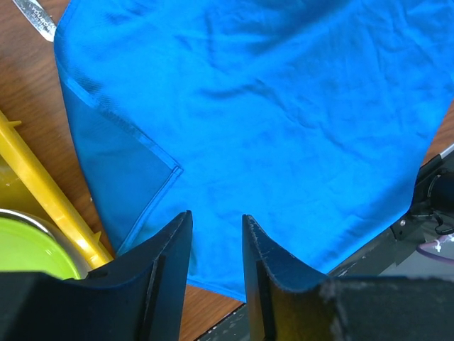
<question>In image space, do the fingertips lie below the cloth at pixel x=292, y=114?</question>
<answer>Yes.</answer>
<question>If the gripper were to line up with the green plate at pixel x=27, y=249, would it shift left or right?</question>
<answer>Left for the green plate at pixel x=27, y=249.</answer>
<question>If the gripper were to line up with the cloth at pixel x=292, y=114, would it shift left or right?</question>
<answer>Right for the cloth at pixel x=292, y=114.</answer>
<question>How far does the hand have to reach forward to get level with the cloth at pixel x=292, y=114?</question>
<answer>19.5 centimetres or so.</answer>
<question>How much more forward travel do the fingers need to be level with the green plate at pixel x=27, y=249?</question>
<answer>1.7 centimetres forward.</answer>
